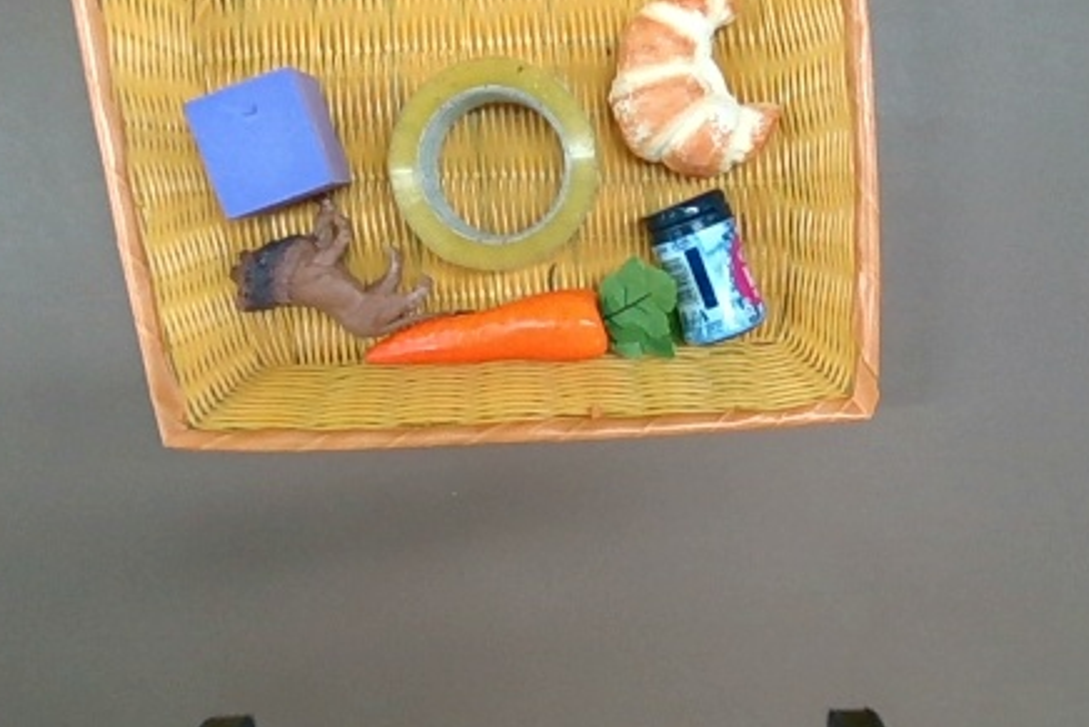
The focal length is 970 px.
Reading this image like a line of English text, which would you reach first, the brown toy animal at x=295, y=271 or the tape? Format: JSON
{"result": "the brown toy animal"}
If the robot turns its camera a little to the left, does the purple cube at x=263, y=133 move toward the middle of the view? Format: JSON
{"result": "yes"}
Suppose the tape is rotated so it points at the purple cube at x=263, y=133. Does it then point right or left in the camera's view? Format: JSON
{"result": "left"}
